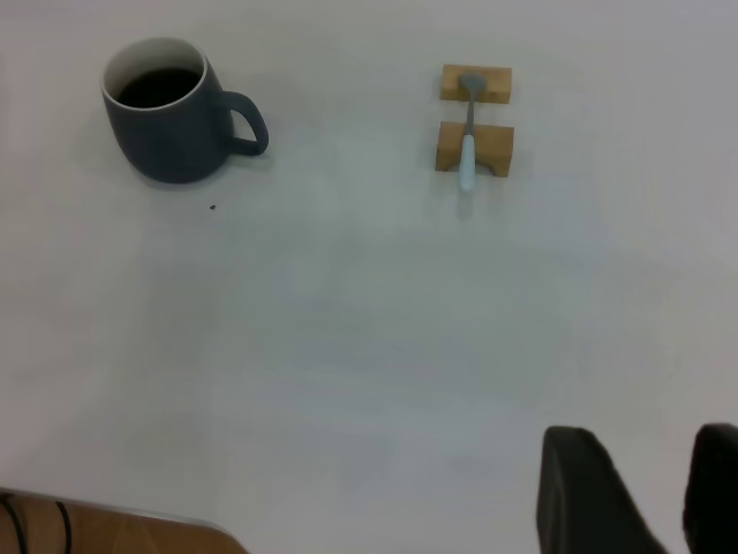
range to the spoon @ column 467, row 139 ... 21.5 in
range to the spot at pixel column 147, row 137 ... 21.1 in
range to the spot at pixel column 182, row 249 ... 21.7 in
